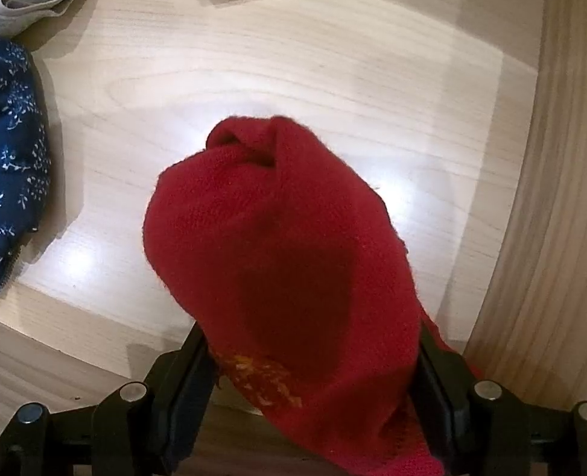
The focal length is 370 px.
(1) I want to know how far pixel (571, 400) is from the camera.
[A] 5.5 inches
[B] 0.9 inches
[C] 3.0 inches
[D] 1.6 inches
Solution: C
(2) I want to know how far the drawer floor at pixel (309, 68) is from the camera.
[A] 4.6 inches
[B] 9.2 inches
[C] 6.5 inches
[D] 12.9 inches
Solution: A
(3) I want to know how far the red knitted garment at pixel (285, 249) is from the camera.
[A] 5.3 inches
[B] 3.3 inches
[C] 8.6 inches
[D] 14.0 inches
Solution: B
